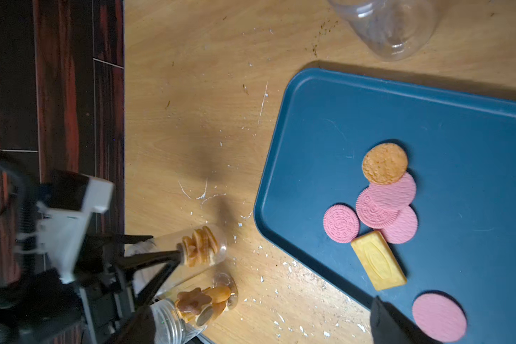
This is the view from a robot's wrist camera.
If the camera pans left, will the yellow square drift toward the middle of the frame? no
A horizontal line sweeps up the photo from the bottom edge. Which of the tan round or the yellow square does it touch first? the yellow square
